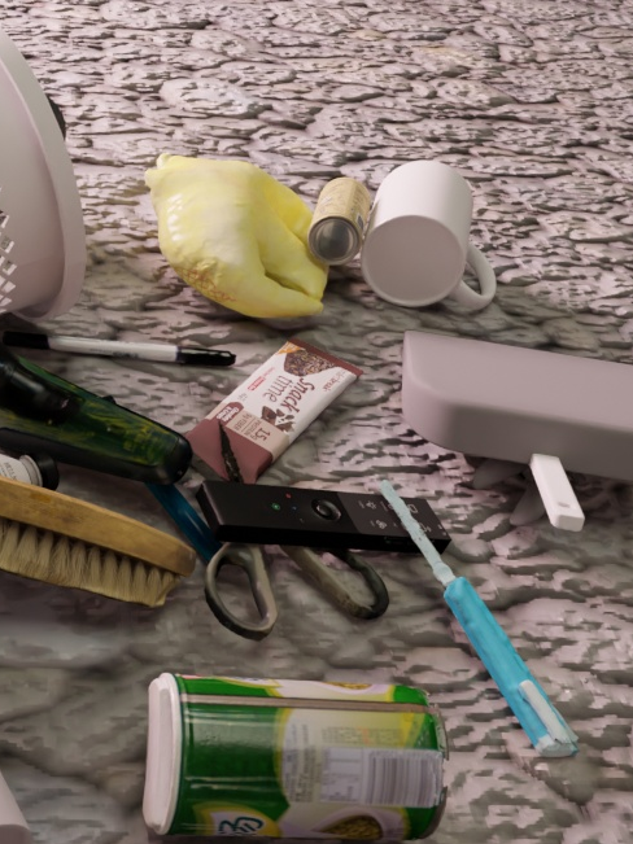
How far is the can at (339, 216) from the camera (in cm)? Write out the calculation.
Opposite edges: (352, 178), (327, 264)
Real span across the view ≈ 6.5 cm
Apparent span = √((352 - 327)² + (264 - 178)²) = 90 px
Focal length ≈ 1190 px
Depth = focal length × real span / apparent span = 1190 × 6.5 / 90 = 85.9 cm
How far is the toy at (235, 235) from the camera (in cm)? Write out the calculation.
Opposite edges: (157, 160), (321, 309)
Real span across the view ≈ 15.9 cm
Apparent span = √((321 - 157)² + (309 - 160)²) = 222 px
Depth = focal length × real span / apparent span = 1190 × 15.9 / 222 = 85.2 cm
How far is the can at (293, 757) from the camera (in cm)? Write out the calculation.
Opposite edges: (146, 752), (446, 761)
Real span across the view ≈ 12.9 cm
Apparent span = √((446 - 146)² + (761 - 752)²) = 300 px
Depth = focal length × real span / apparent span = 1190 × 12.9 / 300 = 51.2 cm
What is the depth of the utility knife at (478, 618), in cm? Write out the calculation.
Opposite edges: (382, 481), (567, 756)
Real span across the view ≈ 17.3 cm
Apparent span = √((567 - 382)² + (756 - 481)²) = 331 px
Depth = focal length × real span / apparent span = 1190 × 17.3 / 331 = 62.2 cm
